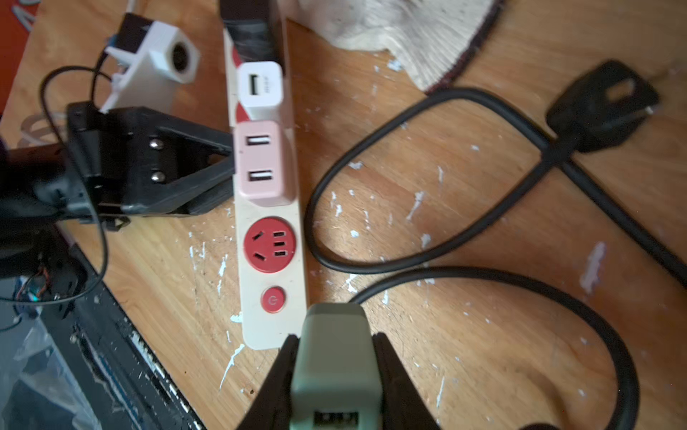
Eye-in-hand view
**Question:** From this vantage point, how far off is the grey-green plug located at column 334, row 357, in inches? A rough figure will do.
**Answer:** 3

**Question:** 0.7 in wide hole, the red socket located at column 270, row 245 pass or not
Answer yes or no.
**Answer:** No

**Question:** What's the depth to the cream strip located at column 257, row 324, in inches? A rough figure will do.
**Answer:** 7

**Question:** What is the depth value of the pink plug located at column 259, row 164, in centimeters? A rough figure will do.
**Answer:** 13

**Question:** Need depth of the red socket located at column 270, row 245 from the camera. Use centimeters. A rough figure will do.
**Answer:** 17

